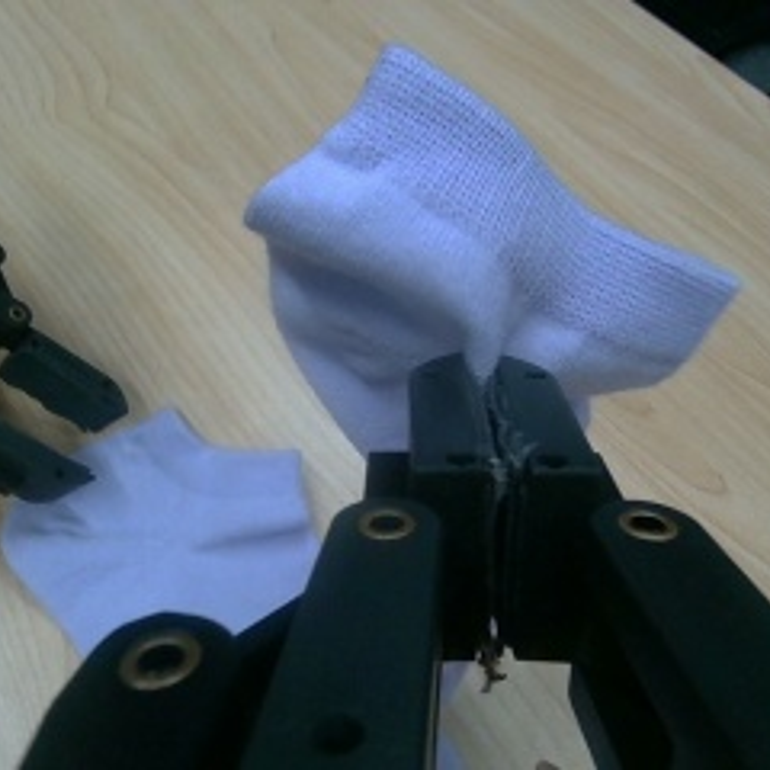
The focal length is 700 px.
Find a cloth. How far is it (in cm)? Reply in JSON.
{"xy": [184, 537], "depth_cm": 23.5}
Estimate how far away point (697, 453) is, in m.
0.29
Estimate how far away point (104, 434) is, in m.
0.26
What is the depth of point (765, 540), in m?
0.27
